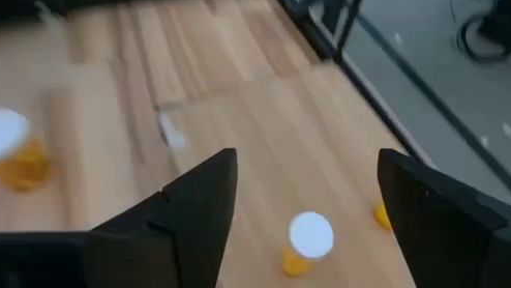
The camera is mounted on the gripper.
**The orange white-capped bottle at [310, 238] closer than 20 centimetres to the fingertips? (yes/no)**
yes

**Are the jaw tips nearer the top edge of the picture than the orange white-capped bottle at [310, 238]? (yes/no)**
yes

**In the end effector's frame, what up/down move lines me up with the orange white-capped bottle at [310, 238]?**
8.7 centimetres down

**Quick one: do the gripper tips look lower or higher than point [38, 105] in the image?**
lower

